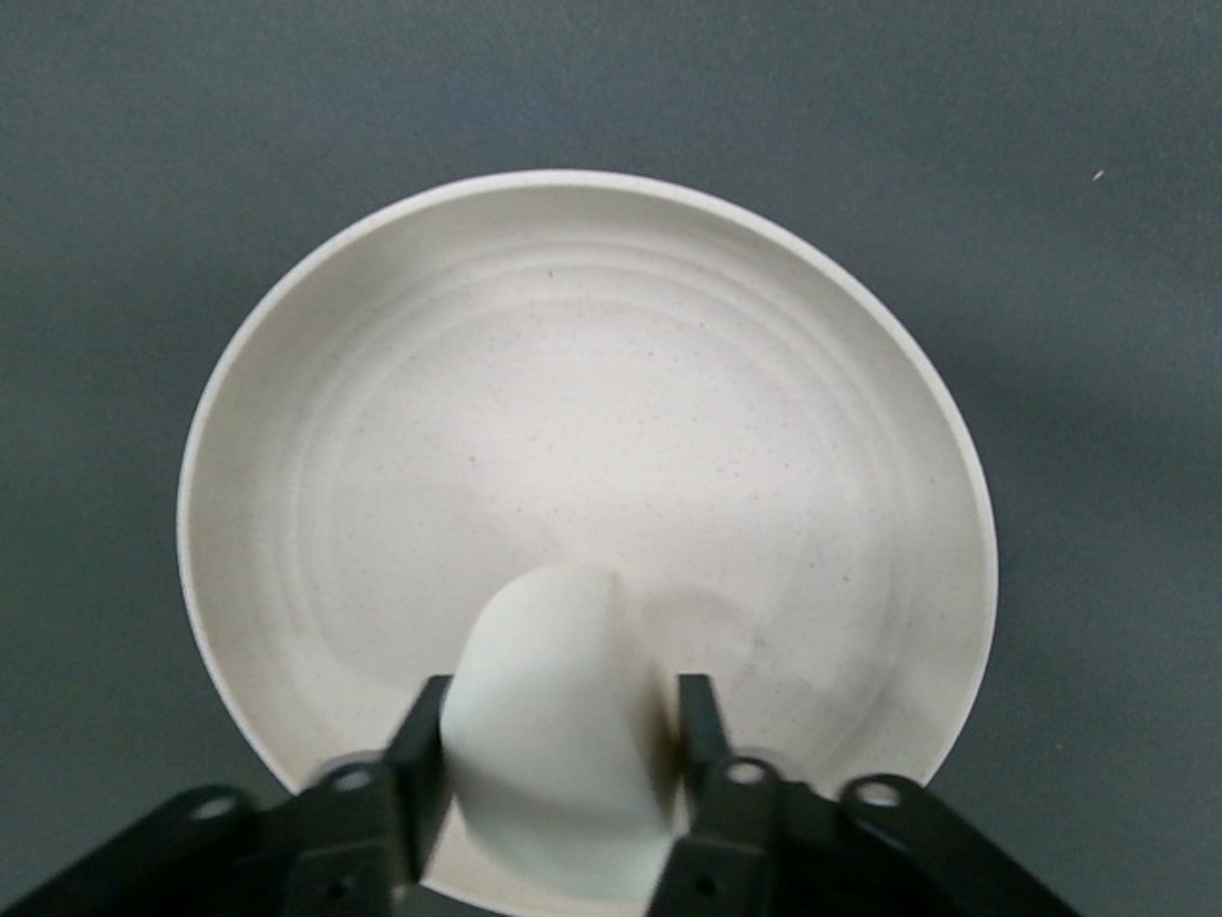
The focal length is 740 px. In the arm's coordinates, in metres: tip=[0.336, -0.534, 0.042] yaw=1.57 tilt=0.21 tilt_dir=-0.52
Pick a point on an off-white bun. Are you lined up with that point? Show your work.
Off-white bun: at (558, 719)
Where the gripper would land: (570, 746)
Offset right in the image ~ 0.002 m
Offset up in the image ~ 0.021 m
Image right, in the arm's axes = (cos(yaw), sin(yaw)) = (cos(1.57), sin(1.57)) = (0.001, 1.000)
Image up, in the arm's axes = (-sin(yaw), cos(yaw)) = (-1.000, 0.001)
Move = offset right * image right + offset up * image up = 0.002 * (0.001, 1.000) + 0.021 * (-1.000, 0.001) = (-0.021, 0.002) m
New position = tip + move = (0.336, -0.534) + (-0.021, 0.002) = (0.315, -0.532) m
Length of the move = sqrt((-0.021)**2 + 0.002**2) = 0.021 m
Lined up (within 0.02 m)? 0.021 >= 0.02, so no
